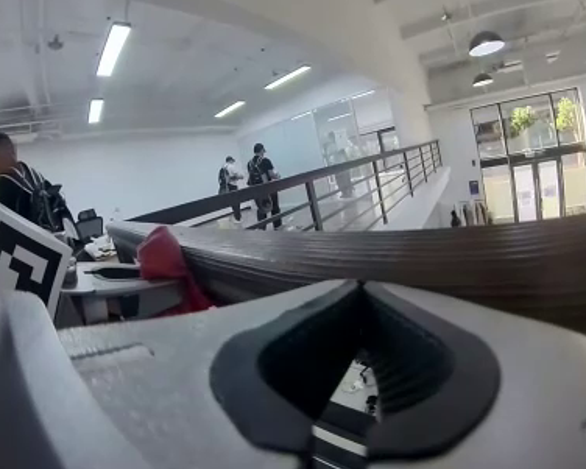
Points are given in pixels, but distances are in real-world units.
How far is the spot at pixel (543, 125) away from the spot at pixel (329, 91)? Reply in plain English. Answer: 20.6 feet
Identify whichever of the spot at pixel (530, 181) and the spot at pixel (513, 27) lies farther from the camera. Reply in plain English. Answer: I think the spot at pixel (530, 181).
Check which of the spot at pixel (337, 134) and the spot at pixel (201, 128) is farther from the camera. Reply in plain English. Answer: That would be the spot at pixel (201, 128).
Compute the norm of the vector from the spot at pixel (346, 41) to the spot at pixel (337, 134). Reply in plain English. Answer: About 10.0 feet, straight-line.
